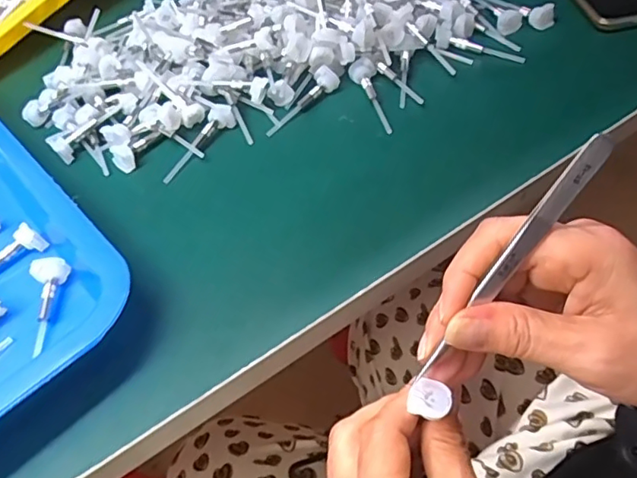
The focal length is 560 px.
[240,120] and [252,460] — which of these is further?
[252,460]

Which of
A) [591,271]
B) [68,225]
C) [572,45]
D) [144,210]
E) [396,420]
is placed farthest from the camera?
[572,45]

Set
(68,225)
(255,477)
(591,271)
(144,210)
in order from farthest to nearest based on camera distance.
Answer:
(255,477) > (144,210) > (68,225) > (591,271)

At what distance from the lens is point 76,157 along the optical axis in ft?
1.32

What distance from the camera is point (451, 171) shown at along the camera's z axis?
35.1cm

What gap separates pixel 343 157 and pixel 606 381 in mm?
210

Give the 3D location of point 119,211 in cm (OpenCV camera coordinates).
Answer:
(-12.6, -1.8, 36.2)

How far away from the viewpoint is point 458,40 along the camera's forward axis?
0.41 metres

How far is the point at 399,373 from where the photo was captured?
56.0 centimetres

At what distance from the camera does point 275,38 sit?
16.36 inches

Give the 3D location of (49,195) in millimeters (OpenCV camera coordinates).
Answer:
(-157, -26, 334)

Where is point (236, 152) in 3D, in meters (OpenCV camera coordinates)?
(-0.055, -0.059, 0.383)

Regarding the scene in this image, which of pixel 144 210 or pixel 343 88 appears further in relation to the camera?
pixel 343 88

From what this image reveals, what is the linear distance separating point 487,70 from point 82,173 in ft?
0.96

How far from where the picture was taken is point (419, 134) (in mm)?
366

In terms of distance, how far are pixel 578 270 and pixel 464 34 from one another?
0.25m

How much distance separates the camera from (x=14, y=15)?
19.22 inches

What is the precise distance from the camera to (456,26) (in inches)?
16.22

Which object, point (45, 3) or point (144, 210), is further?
point (45, 3)

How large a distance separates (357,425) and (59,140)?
11.25 inches

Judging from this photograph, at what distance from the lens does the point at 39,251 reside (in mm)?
342

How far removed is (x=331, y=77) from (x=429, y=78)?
0.228 ft

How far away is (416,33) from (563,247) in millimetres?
236
